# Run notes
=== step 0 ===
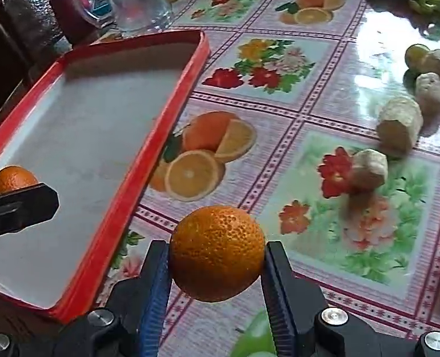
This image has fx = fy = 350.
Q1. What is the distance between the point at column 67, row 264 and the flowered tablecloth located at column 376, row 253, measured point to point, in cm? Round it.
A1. 20

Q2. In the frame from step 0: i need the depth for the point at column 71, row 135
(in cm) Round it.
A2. 33

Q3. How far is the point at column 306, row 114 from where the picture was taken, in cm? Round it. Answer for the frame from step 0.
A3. 27

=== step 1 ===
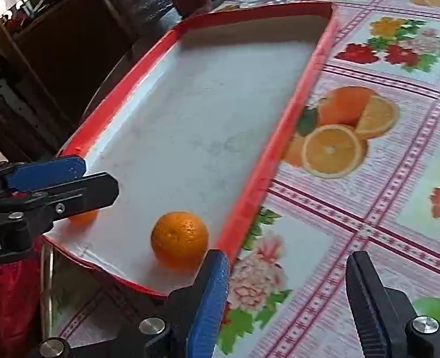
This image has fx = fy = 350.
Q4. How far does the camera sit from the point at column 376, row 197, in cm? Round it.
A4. 19

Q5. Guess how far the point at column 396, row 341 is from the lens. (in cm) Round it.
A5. 7

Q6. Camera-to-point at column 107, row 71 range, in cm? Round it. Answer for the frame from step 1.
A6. 124

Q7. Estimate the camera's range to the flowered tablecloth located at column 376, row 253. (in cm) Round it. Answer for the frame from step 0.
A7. 18

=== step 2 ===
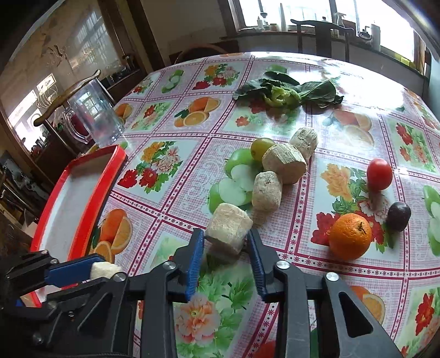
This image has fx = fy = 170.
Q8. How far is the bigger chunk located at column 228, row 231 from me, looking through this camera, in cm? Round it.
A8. 11

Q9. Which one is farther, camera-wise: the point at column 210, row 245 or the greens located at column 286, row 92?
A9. greens located at column 286, row 92

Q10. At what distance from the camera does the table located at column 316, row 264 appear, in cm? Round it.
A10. 10

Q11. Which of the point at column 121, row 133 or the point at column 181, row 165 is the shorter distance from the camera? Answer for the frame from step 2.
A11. point at column 181, row 165

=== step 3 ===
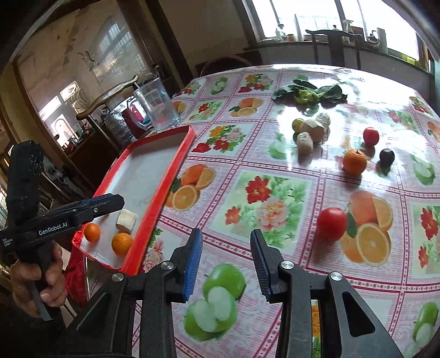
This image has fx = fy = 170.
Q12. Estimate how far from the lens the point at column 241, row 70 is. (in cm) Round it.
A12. 45

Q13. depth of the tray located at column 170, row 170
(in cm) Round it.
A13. 25

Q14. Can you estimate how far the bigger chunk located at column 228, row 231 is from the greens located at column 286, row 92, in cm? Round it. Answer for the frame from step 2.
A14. 20

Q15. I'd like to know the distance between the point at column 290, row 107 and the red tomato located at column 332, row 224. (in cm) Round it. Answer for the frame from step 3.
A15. 28

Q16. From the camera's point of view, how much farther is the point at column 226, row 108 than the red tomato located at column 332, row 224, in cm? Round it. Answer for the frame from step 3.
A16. 27

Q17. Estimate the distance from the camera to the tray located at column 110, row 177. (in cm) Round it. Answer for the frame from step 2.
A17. 20

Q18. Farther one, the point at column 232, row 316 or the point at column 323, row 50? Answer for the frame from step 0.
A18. point at column 323, row 50

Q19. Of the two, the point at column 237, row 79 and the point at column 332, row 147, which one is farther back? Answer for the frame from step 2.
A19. point at column 237, row 79

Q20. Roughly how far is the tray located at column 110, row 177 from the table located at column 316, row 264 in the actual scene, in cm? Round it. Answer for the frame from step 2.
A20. 26

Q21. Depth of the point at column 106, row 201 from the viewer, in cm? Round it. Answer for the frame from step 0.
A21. 26

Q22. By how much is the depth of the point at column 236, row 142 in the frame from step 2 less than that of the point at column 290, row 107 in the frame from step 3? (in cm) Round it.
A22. 11

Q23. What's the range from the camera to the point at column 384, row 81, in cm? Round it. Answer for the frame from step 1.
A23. 24

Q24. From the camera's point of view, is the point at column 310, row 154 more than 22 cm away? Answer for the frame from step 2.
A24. no

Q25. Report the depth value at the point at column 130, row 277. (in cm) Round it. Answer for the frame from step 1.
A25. 23

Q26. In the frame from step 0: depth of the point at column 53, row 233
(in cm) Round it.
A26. 25

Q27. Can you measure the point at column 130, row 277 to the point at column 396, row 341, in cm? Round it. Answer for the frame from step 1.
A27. 19

